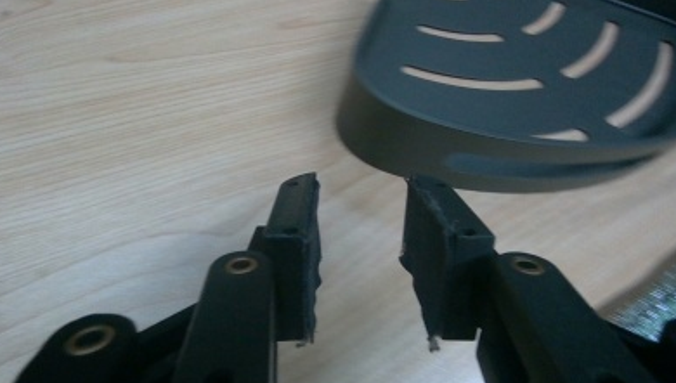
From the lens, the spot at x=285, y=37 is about 210 mm away.
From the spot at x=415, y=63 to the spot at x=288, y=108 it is 81 mm.
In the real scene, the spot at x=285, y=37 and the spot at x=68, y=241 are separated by 146 mm, point to point.
